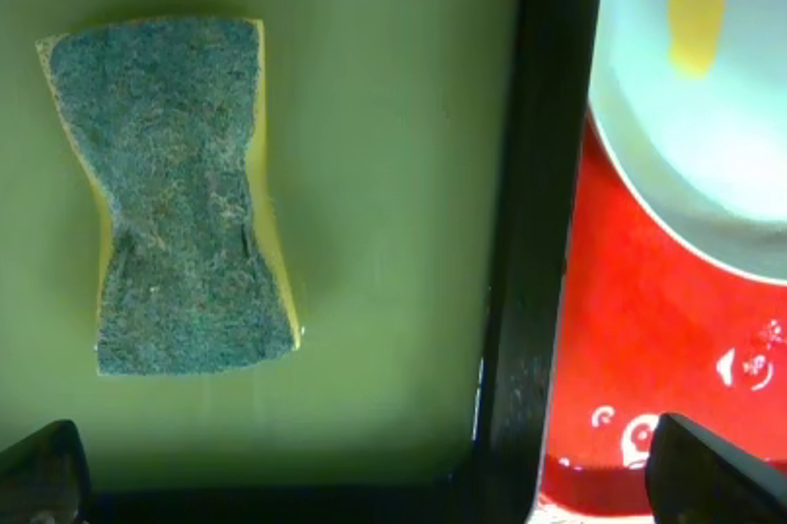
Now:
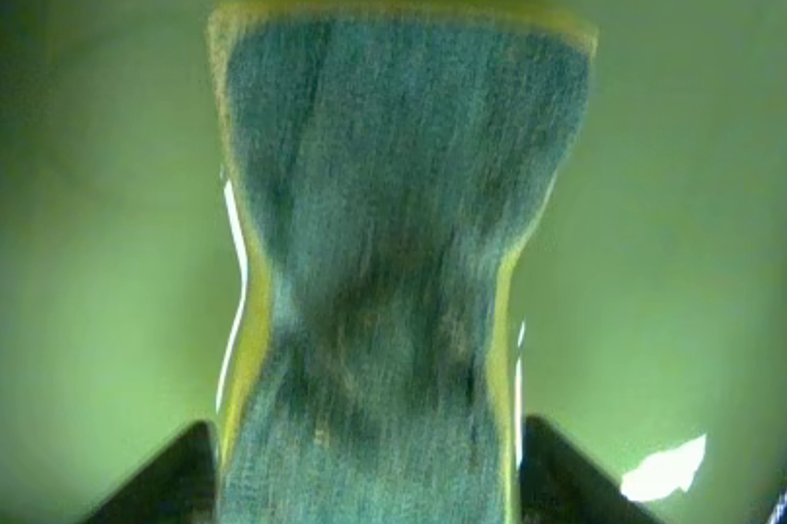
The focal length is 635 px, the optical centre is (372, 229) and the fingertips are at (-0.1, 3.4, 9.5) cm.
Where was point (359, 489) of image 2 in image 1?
[184, 318]
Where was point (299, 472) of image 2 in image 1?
[146, 322]
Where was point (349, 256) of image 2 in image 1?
[145, 165]
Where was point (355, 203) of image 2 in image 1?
[140, 131]
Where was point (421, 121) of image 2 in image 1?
[167, 77]
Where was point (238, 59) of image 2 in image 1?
[55, 58]
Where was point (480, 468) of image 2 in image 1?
[262, 294]
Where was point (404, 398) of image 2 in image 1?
[196, 245]
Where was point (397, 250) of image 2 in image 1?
[169, 153]
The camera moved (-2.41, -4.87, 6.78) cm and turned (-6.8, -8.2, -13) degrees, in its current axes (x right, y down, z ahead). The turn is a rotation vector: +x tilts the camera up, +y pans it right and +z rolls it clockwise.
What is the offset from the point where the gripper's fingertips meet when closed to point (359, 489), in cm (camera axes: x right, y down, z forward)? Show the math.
In image 1: (184, 318)
Lens distortion: small
Without the rotation = (184, 318) rotated by (6.8, 8.2, 13) degrees = (274, 208)
Parallax in y = 208 - 489 = -281 px
Pixels from centre = 208 - 229 = -21 px
Depth = (focal length * move down - pixels from centre * move ahead) / parallax = (635 * (-4.87) - (-21) * 6.78) / (-281) = (-3092.45 - (-142.38)) / (-281) = -2950.07 / (-281) = 10.5 cm
Right of the camera = (x - centre x) * depth / focal length = (359 - 372) * 10.5 / 635 = -0.2 cm
Down from the camera = (y - centre y) * depth / focal length = (489 - 229) * 10.5 / 635 = 4.3 cm
From the fingertips = (right, down, depth) - fingertips = (-0.2, 4.3, 10.5) - (-0.1, 3.4, 9.5) = (-0.1, 0.9, 1.0) cm
Between the fingers? maybe
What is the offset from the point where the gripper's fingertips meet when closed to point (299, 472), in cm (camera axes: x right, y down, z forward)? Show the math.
In image 1: (146, 322)
Lens distortion: small
Without the rotation = (146, 322) rotated by (6.8, 8.2, 13) degrees = (239, 204)
Parallax in y = 204 - 472 = -268 px
Pixels from centre = 204 - 229 = -25 px
Depth = (focal length * move down - pixels from centre * move ahead) / parallax = (635 * (-4.87) - (-25) * 6.78) / (-268) = (-3092.45 - (-169.5)) / (-268) = -2922.95 / (-268) = 10.9 cm
Right of the camera = (x - centre x) * depth / focal length = (299 - 372) * 10.9 / 635 = -1.3 cm
Down from the camera = (y - centre y) * depth / focal length = (472 - 229) * 10.9 / 635 = 4.2 cm
From the fingertips = (right, down, depth) - fingertips = (-1.3, 4.2, 10.9) - (-0.1, 3.4, 9.5) = (-1.2, 0.8, 1.4) cm
Between the fingers? maybe
